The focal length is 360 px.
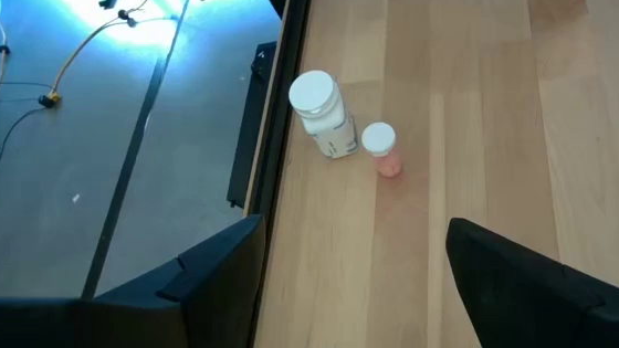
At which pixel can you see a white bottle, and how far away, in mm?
(324, 113), 291 mm

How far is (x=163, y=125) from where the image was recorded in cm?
176.8

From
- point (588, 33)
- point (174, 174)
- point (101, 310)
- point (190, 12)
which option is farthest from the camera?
point (190, 12)

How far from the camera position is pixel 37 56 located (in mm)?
2488

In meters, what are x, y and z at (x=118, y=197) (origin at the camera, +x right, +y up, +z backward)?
(-0.882, -0.108, -1.690)

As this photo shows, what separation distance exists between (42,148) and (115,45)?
28.63 inches

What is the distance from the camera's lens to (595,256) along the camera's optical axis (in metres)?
0.248

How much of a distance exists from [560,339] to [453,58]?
0.341 m

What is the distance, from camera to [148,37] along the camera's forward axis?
210.9cm

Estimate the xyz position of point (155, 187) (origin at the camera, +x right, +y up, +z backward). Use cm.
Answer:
(-68.8, -6.0, -162.7)

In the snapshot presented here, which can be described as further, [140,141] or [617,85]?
[140,141]

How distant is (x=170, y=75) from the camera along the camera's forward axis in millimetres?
1895

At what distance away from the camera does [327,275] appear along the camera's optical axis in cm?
31.5

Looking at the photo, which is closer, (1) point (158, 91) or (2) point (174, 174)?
(2) point (174, 174)

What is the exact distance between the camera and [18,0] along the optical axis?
2.929 metres

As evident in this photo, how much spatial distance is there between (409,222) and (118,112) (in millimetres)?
2005

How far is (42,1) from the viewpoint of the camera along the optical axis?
2772 millimetres

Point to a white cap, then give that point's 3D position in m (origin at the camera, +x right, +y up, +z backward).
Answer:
(380, 145), at (0.056, 0.022, -0.276)

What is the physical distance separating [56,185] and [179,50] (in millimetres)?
948
